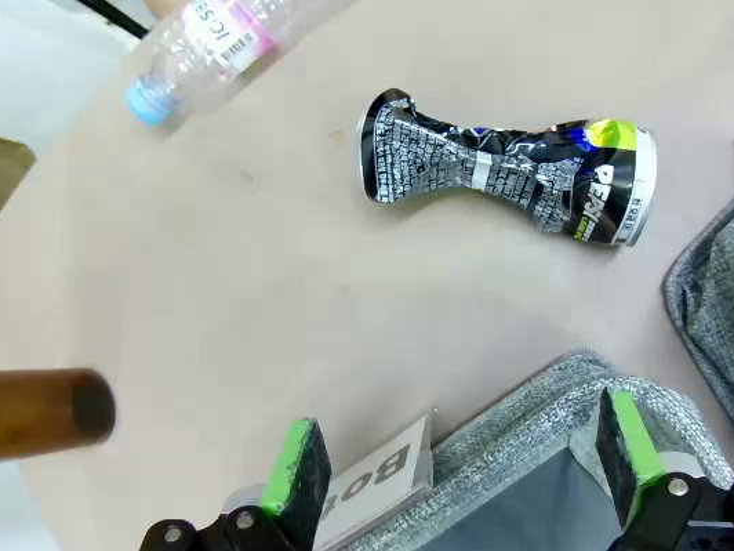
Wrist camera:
Find a black can and give the pixel.
Answer:
column 512, row 178
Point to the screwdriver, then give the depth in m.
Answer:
I can't see the screwdriver here.
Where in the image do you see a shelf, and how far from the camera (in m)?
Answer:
There isn't a shelf in this view.
